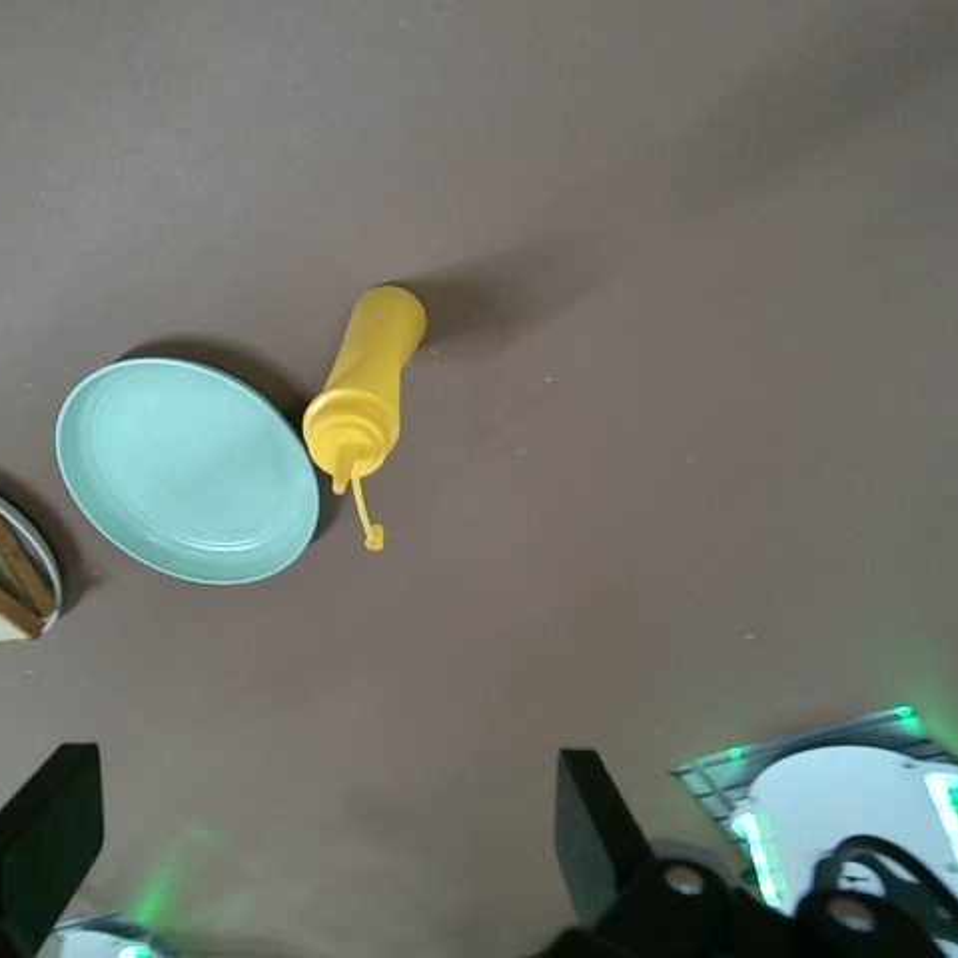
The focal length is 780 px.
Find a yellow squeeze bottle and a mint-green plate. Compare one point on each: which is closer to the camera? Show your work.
Yellow squeeze bottle: pixel (354, 418), depth ≈ 35.5 cm
Mint-green plate: pixel (180, 464), depth ≈ 58.1 cm
Comparison: 35.5 < 58.1
Closer to the camera: yellow squeeze bottle
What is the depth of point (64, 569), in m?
0.684
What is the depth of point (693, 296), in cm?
44.2
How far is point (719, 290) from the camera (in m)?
0.437
